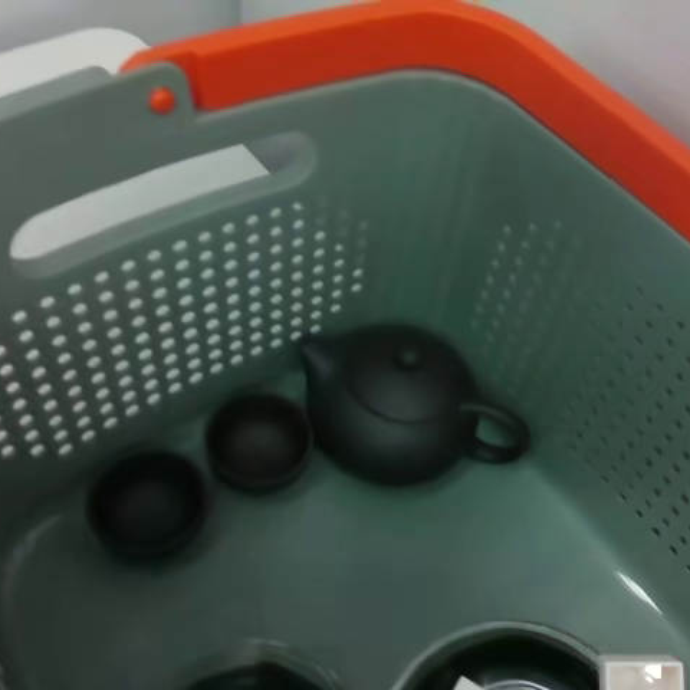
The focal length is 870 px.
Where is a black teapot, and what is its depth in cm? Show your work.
Position in the image: (396, 406)
Edge pixels: (398, 324), (430, 478)
Size in pixels = sqrt((430 - 398)^2 + (478 - 324)^2) = 157 px
True size: about 7.4 cm
Distance from the camera = focal length * true size / size in pixels = 870 * 7.4 / 157 = 41.0 cm
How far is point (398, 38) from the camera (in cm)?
31.7
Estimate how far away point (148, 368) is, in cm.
36.5
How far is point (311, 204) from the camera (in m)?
0.35
